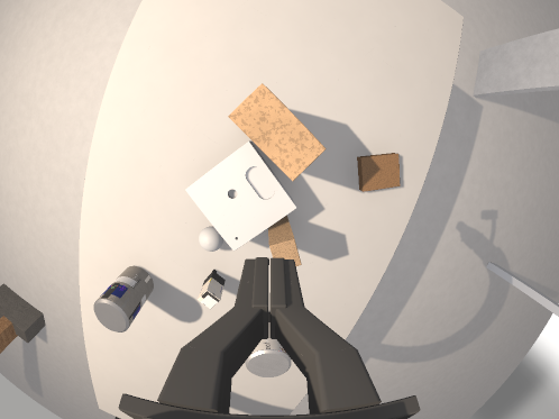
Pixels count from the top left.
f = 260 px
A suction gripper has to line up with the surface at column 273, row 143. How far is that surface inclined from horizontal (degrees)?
0
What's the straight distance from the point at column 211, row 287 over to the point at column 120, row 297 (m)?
0.147
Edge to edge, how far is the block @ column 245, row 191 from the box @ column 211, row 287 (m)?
0.075
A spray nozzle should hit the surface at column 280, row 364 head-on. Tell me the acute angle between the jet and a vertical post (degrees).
0
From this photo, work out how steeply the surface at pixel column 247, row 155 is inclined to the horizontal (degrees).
0
